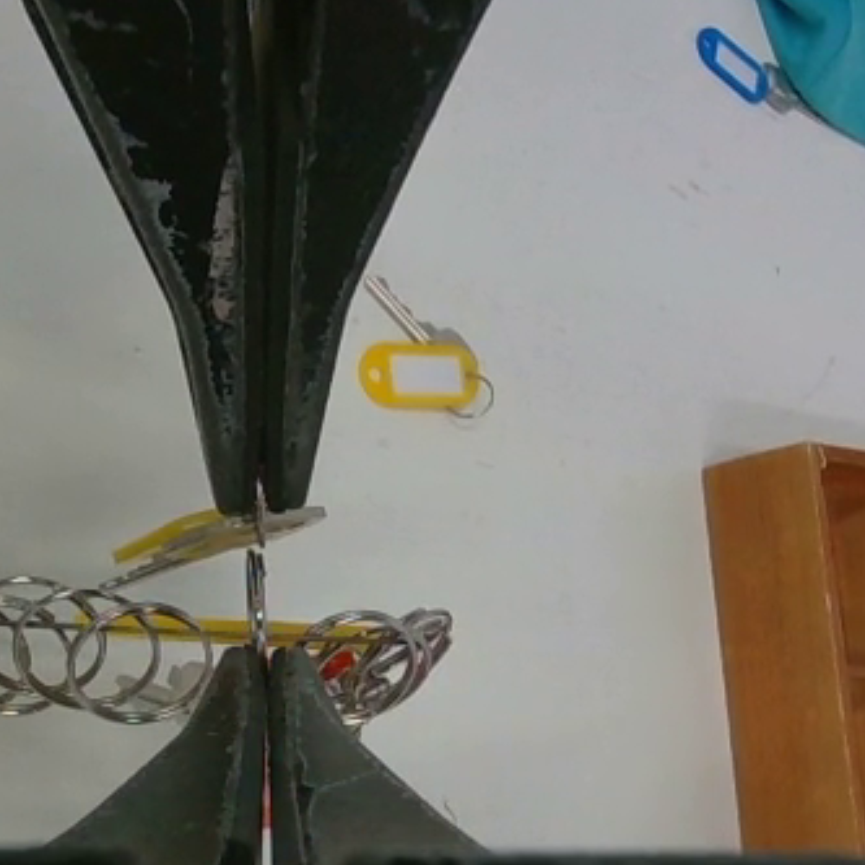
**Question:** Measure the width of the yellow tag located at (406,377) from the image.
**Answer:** 2.3cm

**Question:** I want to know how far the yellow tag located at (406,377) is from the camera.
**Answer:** 34.7cm

